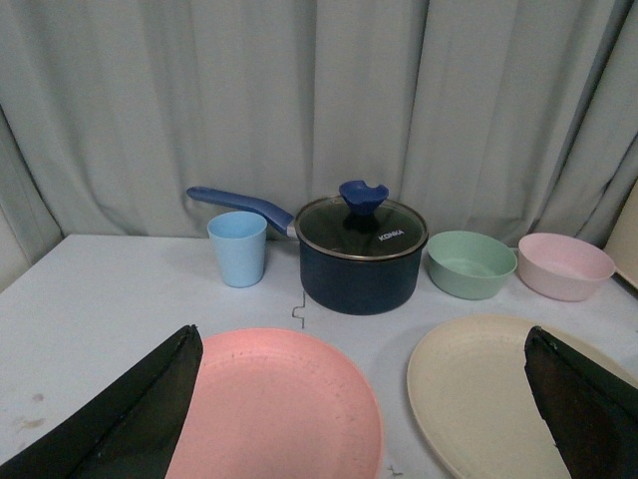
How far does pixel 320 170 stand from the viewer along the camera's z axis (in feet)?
1.84

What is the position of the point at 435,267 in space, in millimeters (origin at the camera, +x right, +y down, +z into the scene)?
(159, 31, 543)

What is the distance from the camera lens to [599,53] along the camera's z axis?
48.1cm

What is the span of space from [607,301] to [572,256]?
84 mm

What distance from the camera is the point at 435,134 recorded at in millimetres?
523

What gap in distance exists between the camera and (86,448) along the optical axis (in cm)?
6.2

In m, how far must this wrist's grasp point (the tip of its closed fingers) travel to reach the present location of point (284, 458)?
0.29

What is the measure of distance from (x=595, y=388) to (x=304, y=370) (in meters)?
0.37

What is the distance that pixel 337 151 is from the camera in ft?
1.79

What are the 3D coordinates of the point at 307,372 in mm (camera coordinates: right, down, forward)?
(-12, 134, 418)

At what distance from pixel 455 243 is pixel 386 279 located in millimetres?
187

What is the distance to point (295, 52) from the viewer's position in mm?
477

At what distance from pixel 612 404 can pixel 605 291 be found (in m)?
0.60

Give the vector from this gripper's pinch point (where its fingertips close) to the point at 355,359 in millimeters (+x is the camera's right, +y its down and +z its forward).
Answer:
(32, 105, 339)

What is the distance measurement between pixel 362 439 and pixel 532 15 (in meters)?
0.49

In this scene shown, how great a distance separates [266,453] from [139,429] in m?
0.31

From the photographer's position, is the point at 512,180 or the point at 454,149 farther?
the point at 512,180

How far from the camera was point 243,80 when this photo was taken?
1.616 ft

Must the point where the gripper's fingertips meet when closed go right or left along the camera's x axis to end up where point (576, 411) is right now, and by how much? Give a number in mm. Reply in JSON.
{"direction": "right", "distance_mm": 44}

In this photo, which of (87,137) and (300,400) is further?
(87,137)

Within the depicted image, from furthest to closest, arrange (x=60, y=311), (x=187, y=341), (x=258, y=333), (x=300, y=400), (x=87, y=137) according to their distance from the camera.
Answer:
(x=87, y=137)
(x=60, y=311)
(x=258, y=333)
(x=300, y=400)
(x=187, y=341)

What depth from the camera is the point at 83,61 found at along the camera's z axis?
0.49 meters

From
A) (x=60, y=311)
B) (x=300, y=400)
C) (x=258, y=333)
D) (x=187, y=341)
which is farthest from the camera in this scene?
(x=60, y=311)

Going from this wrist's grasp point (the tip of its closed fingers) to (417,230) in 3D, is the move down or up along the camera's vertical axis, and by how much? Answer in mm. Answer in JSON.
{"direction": "up", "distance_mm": 41}

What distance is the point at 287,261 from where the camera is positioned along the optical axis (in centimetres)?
60.3

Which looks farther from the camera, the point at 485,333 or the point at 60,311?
the point at 60,311

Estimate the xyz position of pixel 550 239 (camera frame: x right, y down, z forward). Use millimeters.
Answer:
(355, -8, 604)
